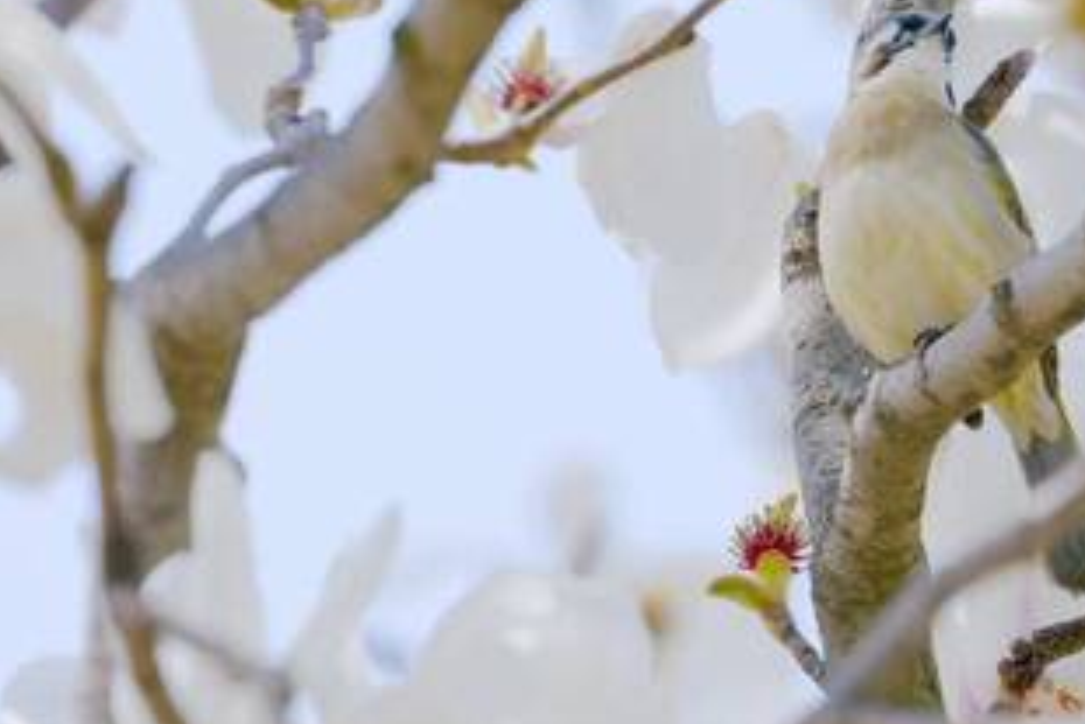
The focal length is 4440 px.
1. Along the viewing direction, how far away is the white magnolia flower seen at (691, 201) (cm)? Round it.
137 cm
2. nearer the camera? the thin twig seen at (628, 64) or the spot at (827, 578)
the thin twig seen at (628, 64)
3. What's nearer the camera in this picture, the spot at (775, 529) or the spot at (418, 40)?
the spot at (418, 40)
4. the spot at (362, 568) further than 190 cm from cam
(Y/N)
N
